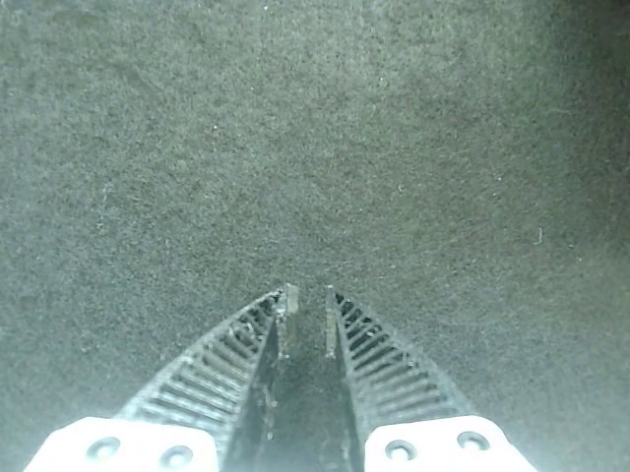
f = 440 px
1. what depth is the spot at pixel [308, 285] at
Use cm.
roughly 14.5 centimeters
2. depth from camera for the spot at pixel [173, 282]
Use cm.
roughly 14.8 centimeters
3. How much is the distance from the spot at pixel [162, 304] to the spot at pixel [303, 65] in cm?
roughly 9.4 centimeters
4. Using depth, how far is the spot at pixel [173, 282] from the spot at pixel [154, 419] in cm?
roughly 7.1 centimeters
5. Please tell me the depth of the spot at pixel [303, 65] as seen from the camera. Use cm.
roughly 15.4 centimeters
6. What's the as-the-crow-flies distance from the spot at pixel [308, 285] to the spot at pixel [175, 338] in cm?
roughly 4.5 centimeters
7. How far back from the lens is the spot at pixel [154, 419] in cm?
roughly 8.2 centimeters
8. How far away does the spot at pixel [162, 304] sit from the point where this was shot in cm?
roughly 14.5 centimeters
